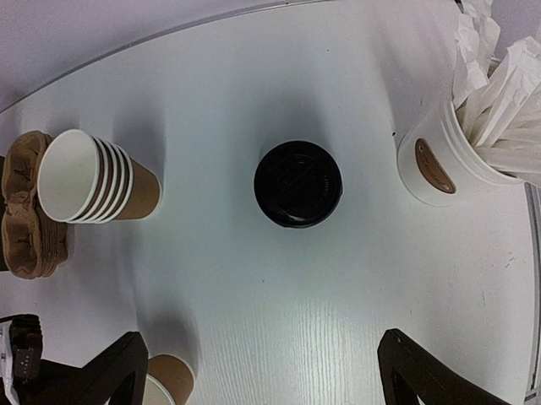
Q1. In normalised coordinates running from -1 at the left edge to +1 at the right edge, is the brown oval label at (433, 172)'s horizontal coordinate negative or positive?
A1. Positive.

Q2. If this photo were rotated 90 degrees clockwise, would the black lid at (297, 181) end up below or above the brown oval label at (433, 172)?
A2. Above.

